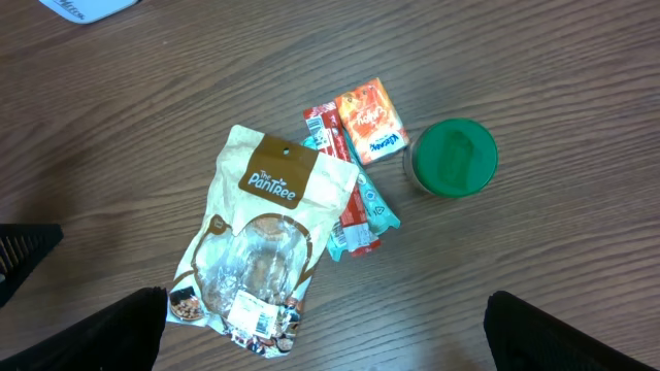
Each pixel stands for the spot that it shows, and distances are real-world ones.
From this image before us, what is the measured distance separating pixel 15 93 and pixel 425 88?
0.484m

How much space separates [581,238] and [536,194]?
0.064 meters

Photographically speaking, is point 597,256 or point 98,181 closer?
point 597,256

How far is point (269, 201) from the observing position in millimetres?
336

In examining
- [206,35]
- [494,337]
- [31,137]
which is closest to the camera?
[494,337]

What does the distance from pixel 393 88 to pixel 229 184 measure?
0.665 ft

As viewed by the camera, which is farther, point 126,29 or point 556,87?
point 126,29

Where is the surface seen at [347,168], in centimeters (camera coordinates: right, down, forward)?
(2.0, -1.5, 33.0)

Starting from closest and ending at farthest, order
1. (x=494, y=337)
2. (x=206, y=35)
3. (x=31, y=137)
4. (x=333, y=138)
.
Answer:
(x=494, y=337), (x=333, y=138), (x=206, y=35), (x=31, y=137)

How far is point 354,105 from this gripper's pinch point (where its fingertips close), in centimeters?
26.8

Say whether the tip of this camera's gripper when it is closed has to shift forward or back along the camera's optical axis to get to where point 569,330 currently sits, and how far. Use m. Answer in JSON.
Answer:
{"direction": "back", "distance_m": 0.026}

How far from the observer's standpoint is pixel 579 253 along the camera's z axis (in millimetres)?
345

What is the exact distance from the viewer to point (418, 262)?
36.1 cm

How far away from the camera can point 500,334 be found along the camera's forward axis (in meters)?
0.086

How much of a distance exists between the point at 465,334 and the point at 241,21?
0.423 metres

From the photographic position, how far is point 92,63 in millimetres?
391

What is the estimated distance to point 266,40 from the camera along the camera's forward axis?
0.369 metres

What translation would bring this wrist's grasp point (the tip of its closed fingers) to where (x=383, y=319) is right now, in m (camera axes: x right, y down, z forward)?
(0.062, 0.115, 0.273)

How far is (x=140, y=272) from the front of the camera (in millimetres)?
394

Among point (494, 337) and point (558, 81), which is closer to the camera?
point (494, 337)

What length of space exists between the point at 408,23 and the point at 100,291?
1.547 feet

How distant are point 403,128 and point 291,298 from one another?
0.210 m

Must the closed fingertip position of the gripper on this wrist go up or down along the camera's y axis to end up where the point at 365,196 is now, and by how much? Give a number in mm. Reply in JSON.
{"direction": "up", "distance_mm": 22}

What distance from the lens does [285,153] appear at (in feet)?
1.132

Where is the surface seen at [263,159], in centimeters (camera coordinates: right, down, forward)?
(-6.7, -2.6, 35.0)

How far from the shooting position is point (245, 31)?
0.371 metres

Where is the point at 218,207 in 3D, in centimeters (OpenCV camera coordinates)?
(-11.9, 2.6, 36.6)
